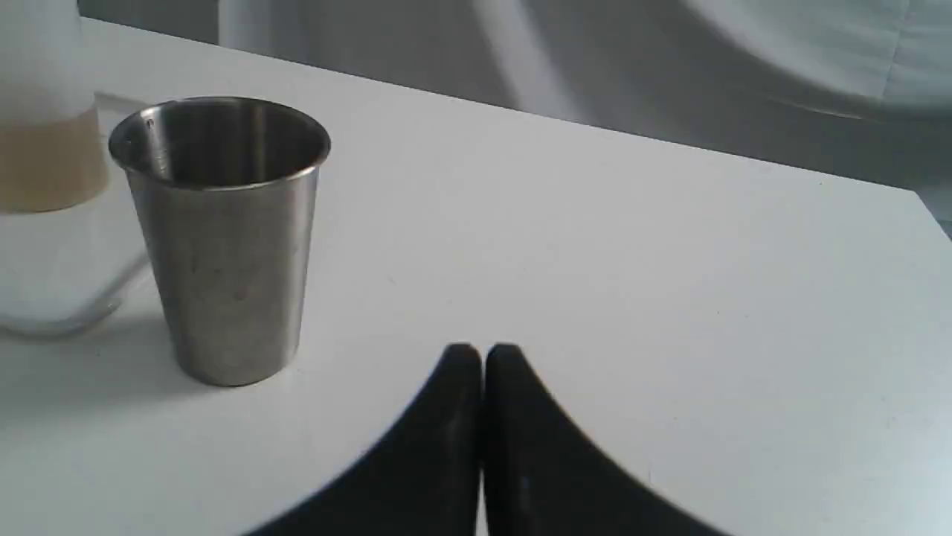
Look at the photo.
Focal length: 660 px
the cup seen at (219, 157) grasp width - 7.2cm
